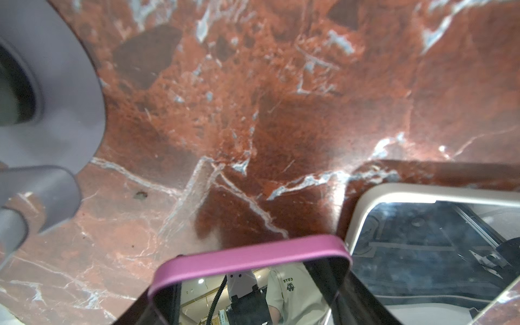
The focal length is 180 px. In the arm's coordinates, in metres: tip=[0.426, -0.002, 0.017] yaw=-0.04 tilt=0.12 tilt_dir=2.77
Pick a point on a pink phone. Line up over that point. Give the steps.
Pink phone: pixel (250, 252)
Going straight down, the gripper lands at: (259, 253)
Error right in the image ≈ 0.000 m
Error up in the image ≈ 0.031 m
Image right, in the arm's axes = (cos(yaw), sin(yaw)) = (cos(-0.04), sin(-0.04)) = (0.999, -0.040)
Image up, in the arm's axes = (-sin(yaw), cos(yaw)) = (0.040, 0.999)
Move = error right · image right + error up · image up = 0.000 · (0.999, -0.040) + 0.031 · (0.040, 0.999) = (0.001, 0.031) m
Target = tip + move = (0.426, -0.002) + (0.001, 0.031) = (0.427, 0.029) m
Length of the move = √(0.001² + 0.031²) = 0.031 m
Lined up before moving (within 0.02 m)? 0.031 ≥ 0.02, so no
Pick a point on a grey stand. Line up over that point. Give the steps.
Grey stand: pixel (56, 84)
Going straight down, the gripper lands at: (259, 253)
Error right in the image ≈ -0.079 m
Error up in the image ≈ 0.081 m
Image right, in the arm's axes = (cos(yaw), sin(yaw)) = (cos(-0.04), sin(-0.04)) = (0.999, -0.040)
Image up, in the arm's axes = (-sin(yaw), cos(yaw)) = (0.040, 0.999)
Move = error right · image right + error up · image up = -0.079 · (0.999, -0.040) + 0.081 · (0.040, 0.999) = (-0.076, 0.084) m
Target = tip + move = (0.426, -0.002) + (-0.076, 0.084) = (0.350, 0.082) m
Length of the move = √((-0.076)² + 0.084²) = 0.113 m
Lined up before moving (within 0.02 m)? 0.113 ≥ 0.02, so no
